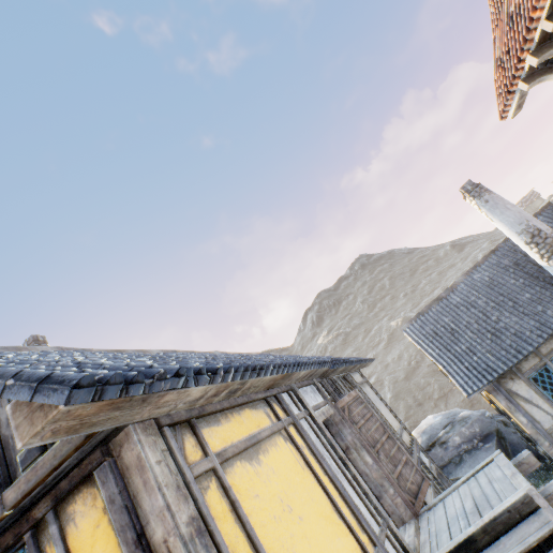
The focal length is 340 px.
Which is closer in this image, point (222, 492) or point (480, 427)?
point (222, 492)

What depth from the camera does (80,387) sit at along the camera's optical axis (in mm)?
1729

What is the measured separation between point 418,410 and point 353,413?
3969 cm

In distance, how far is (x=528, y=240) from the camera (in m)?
10.7

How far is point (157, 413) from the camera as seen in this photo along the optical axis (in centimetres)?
262

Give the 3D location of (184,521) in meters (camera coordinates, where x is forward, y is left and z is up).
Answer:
(2.47, 0.63, -1.68)

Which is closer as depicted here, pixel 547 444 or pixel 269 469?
pixel 269 469

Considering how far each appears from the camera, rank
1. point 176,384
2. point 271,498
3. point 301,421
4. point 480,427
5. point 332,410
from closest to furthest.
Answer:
point 176,384 < point 271,498 < point 301,421 < point 332,410 < point 480,427

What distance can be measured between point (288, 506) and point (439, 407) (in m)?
42.0

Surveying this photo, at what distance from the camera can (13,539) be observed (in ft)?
8.97

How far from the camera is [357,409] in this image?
24.0 feet

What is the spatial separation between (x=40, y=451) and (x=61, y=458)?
0.21 meters

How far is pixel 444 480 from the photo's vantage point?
1092 cm

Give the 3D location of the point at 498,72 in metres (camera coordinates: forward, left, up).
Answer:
(5.77, -3.87, 3.57)

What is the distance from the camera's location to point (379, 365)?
197 ft

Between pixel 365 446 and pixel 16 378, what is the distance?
621cm

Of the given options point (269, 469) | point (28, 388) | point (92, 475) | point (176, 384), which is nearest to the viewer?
point (28, 388)

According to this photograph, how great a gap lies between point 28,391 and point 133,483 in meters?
1.20

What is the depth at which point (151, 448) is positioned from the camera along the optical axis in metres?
2.68

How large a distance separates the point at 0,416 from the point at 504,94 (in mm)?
7771

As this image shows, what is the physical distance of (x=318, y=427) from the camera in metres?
5.63

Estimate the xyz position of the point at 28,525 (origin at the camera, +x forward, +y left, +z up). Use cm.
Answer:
(271, 188, -187)
